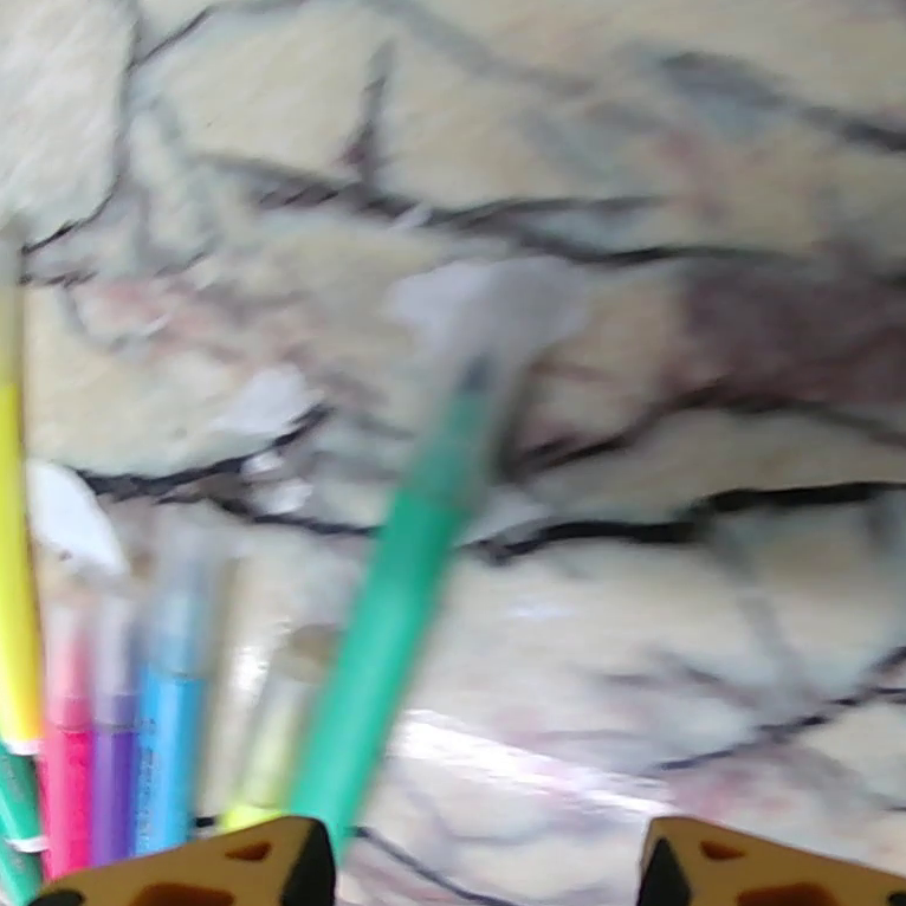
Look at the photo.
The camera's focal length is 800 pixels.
How far should the hand move laterally to line up with the small white scrap at pixel (75, 515) (centimetres)? Just the number. Positive means right.
Answer:
-10.2
Along the approach direction, how far is the small white scrap at pixel (75, 515) past the fingertips (centimetres)? Just the number.
Answer:
8.2
